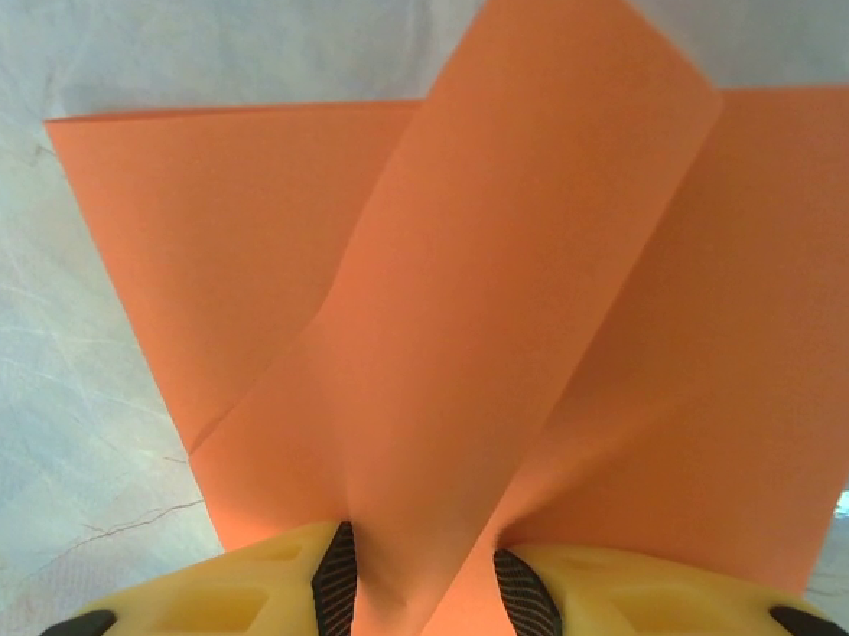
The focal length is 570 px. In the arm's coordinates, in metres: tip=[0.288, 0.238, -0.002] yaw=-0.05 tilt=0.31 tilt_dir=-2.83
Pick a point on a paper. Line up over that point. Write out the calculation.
Paper: pixel (524, 276)
Going straight down, the gripper lands at: (439, 548)
Offset right in the picture: about 0.010 m
Offset up in the picture: about 0.053 m
Picture right, in the arm's axes = (cos(yaw), sin(yaw)) = (cos(-0.05), sin(-0.05)) = (0.999, -0.050)
Picture up, in the arm's axes = (-sin(yaw), cos(yaw)) = (0.050, 0.999)
Move = offset right * picture right + offset up * picture up = 0.010 * (0.999, -0.050) + 0.053 * (0.050, 0.999) = (0.013, 0.052) m
New position = tip + move = (0.288, 0.238) + (0.013, 0.052) = (0.301, 0.290) m
Distance to move = sqrt(0.013^2 + 0.052^2) = 0.054 m
Lined up before moving (within 0.02 m)? 0.054 >= 0.02, so no
